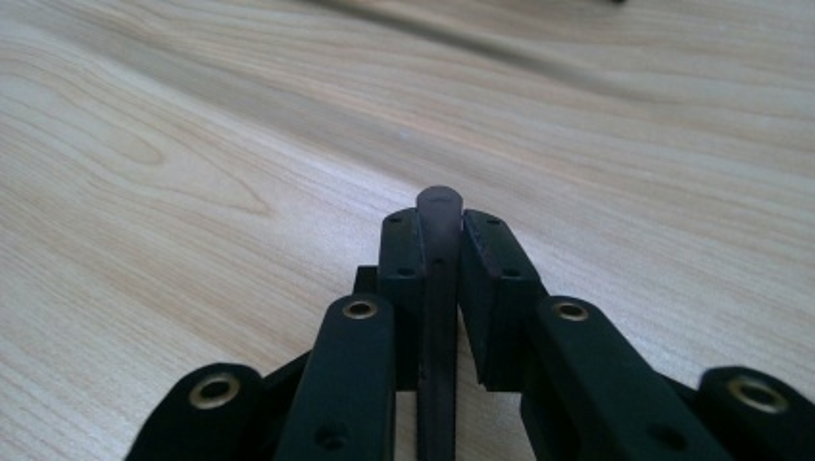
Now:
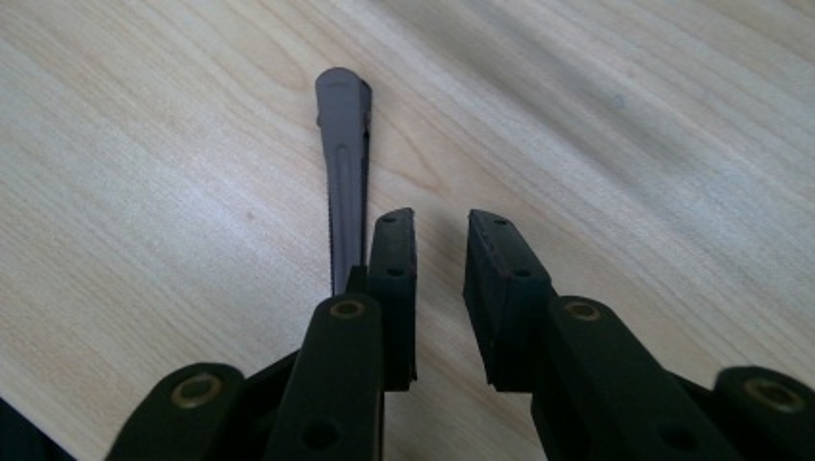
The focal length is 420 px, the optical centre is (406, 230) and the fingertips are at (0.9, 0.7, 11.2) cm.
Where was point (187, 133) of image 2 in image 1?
[47, 206]
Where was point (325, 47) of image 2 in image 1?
[180, 135]
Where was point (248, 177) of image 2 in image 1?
[97, 231]
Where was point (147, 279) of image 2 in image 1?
out of view
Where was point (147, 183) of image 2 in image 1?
out of view
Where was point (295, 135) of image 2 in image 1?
[145, 193]
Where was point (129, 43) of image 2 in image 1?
[13, 153]
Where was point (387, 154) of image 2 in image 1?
[223, 195]
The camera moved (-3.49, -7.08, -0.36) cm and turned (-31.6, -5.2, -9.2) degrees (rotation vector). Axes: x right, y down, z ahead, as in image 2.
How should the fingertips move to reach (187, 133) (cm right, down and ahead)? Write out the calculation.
Match in image 1: (47, 206)
Lens distortion: small
Without the rotation = (47, 206) rotated by (31.6, 5.2, 9.2) degrees = (60, -120)
Disparity in y = -120 - 133 = -253 px
Pixels from centre = -120 - 230 = -350 px
Depth = (focal length * move down - pixels from centre * move ahead) / disparity = (420 * (-7.08) - (-350) * (-0.36)) / (-253) = (-2973.6 - 126) / (-253) = -3099.6 / (-253) = 12.3 cm
Right of the camera = (x - centre x) * depth / focal length = (187 - 406) * 12.3 / 420 = -6.4 cm
Down from the camera = (y - centre y) * depth / focal length = (133 - 230) * 12.3 / 420 = -2.8 cm
Offset = (right, down, depth) - fingertips = (-6.4, -2.8, 12.3) - (0.9, 0.7, 11.2) = (-7.3, -3.5, 1.1) cm
Would the fingertips close on that exact spot? no
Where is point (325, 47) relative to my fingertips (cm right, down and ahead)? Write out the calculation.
Match in image 1: (180, 135)
Lens distortion: small
Without the rotation = (180, 135) rotated by (31.6, 5.2, 9.2) degrees = (198, -216)
Disparity in y = -216 - 47 = -263 px
Pixels from centre = -216 - 230 = -446 px
Depth = (focal length * move down - pixels from centre * move ahead) / disparity = (420 * (-7.08) - (-446) * (-0.36)) / (-263) = (-2973.6 - 160.56) / (-263) = -3134.16 / (-263) = 11.9 cm
Right of the camera = (x - centre x) * depth / focal length = (325 - 406) * 11.9 / 420 = -2.3 cm
Down from the camera = (y - centre y) * depth / focal length = (47 - 230) * 11.9 / 420 = -5.2 cm
Offset = (right, down, depth) - fingertips = (-2.3, -5.2, 11.9) - (0.9, 0.7, 11.2) = (-3.2, -5.9, 0.7) cm
Would the fingertips close on that exact spot? no
